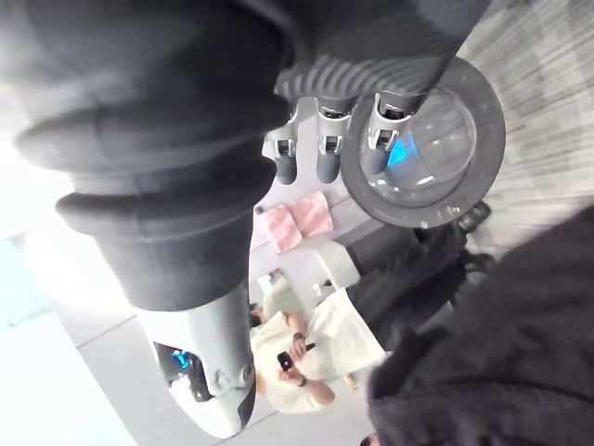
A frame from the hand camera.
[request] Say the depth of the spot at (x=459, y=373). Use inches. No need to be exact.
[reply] The depth is 5 inches.
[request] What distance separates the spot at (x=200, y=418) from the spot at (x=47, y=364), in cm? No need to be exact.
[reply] It comes to 229 centimeters.
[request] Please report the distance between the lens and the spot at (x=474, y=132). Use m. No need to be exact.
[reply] 0.72 meters or so.
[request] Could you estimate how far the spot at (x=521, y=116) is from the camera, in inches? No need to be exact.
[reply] It's about 35 inches away.
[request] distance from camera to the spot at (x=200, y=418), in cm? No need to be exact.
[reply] Maybe 11 centimeters.
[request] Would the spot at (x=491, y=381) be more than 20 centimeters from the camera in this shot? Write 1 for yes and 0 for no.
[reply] 0
